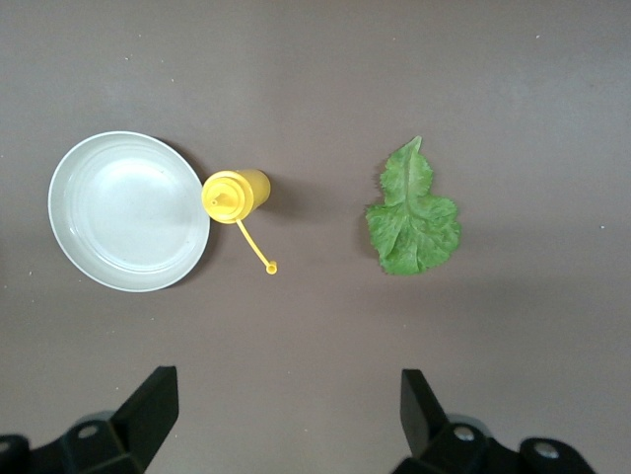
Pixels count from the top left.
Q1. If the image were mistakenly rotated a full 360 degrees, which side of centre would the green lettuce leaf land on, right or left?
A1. right

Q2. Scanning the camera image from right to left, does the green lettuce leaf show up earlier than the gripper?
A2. yes

